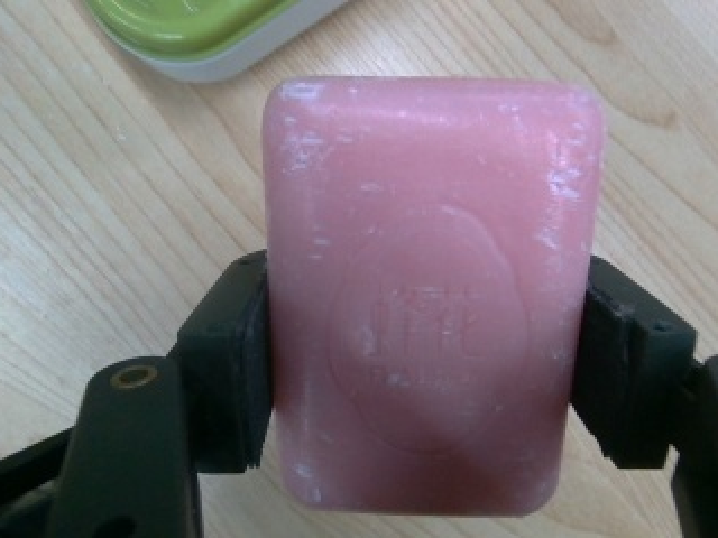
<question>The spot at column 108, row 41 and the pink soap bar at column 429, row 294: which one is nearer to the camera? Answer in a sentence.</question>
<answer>In the depth comparison of the spot at column 108, row 41 and the pink soap bar at column 429, row 294, the closer one is the pink soap bar at column 429, row 294.</answer>
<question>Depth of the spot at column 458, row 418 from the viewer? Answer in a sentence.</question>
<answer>The z-distance from the camera to the spot at column 458, row 418 is 77 mm.</answer>
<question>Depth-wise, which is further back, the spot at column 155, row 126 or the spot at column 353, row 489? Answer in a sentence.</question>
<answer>Of the spot at column 155, row 126 and the spot at column 353, row 489, the more distant from the viewpoint is the spot at column 155, row 126.</answer>
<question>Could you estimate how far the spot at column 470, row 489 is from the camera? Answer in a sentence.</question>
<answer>The image puts the spot at column 470, row 489 at a depth of 80 mm.</answer>
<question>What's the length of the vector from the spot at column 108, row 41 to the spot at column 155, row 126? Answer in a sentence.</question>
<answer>A string stretched from the spot at column 108, row 41 to the spot at column 155, row 126 would measure 29 mm.</answer>
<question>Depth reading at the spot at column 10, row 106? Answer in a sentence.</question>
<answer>Measured from the camera, the spot at column 10, row 106 is 153 mm away.</answer>
